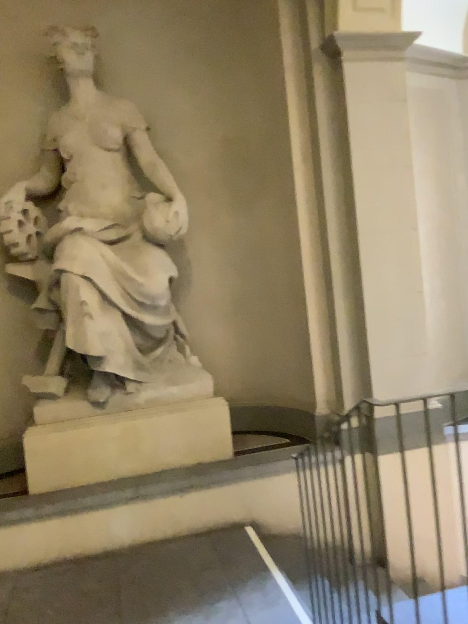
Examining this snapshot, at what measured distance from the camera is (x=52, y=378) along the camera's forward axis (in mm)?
4749

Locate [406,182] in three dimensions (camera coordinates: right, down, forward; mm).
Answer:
(1391, -1043, 4879)

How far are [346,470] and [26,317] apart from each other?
10.9 ft

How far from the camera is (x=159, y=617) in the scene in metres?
3.62

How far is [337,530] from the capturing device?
8.49 ft

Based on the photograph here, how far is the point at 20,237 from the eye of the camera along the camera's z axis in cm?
469

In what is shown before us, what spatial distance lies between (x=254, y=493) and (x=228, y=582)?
3.07 feet

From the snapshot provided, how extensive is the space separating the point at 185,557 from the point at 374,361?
2084mm

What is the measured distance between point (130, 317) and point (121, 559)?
177 cm

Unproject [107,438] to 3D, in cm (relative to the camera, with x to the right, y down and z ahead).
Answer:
(-97, 97, 470)

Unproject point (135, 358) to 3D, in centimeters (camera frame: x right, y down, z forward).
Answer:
(-77, 37, 485)

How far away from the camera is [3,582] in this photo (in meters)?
4.27

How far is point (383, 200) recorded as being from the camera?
4812mm

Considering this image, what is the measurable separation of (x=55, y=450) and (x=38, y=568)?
2.73 feet

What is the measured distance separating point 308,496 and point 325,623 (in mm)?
684

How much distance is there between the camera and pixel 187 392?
16.2 ft

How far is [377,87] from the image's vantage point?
4.77 metres

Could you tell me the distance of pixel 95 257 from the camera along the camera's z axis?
4558 mm
